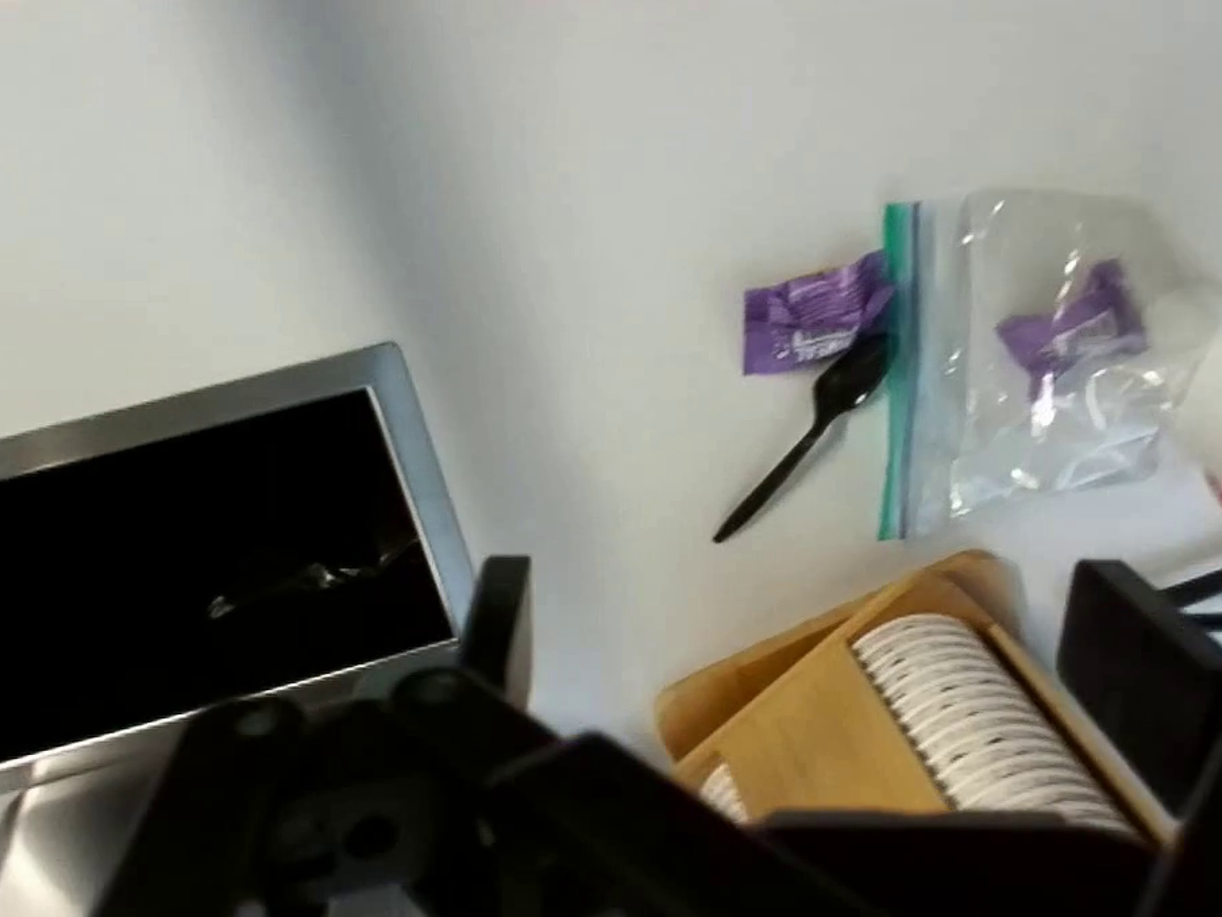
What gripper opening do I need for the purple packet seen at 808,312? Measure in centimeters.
3.9
